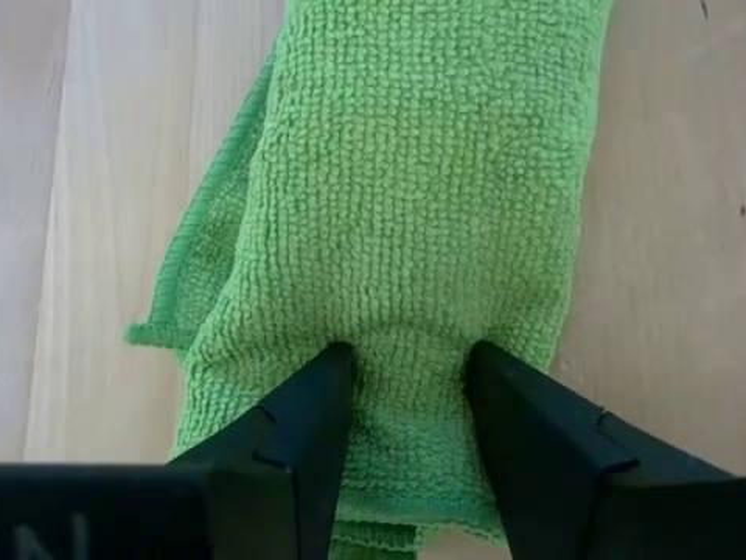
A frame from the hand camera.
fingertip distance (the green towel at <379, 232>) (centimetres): 3.4
